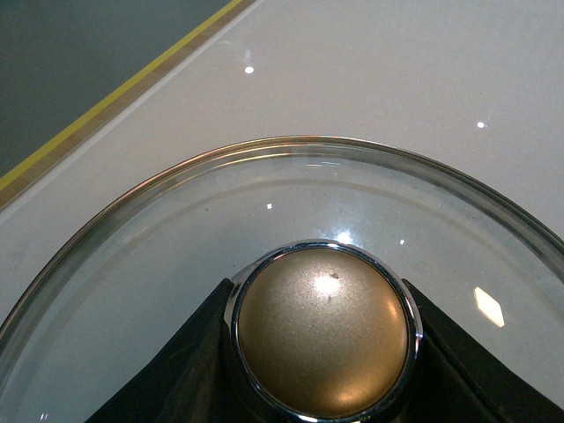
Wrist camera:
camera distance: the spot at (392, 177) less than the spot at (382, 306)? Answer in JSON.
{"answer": false}
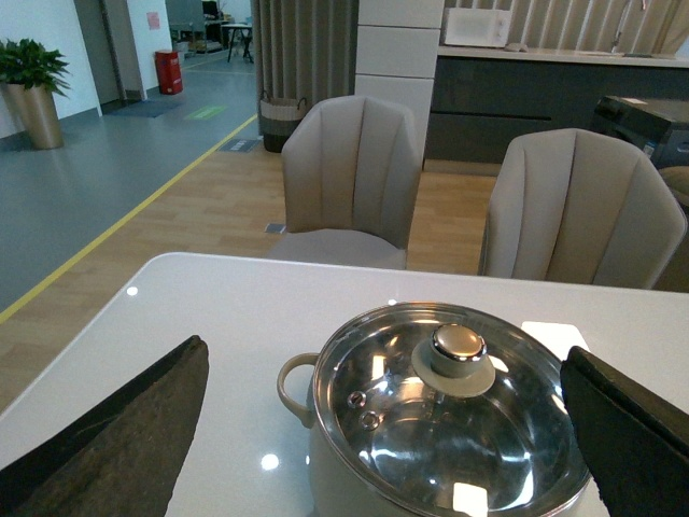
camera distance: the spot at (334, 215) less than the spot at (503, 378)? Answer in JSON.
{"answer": false}
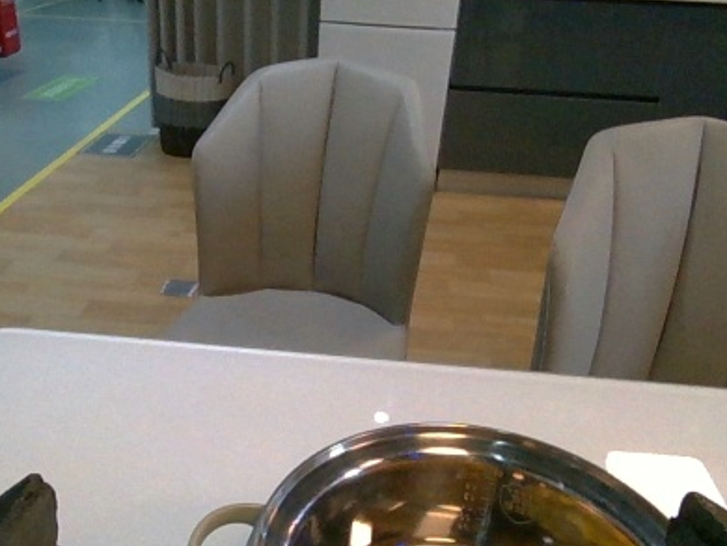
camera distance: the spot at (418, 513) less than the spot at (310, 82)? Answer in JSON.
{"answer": true}
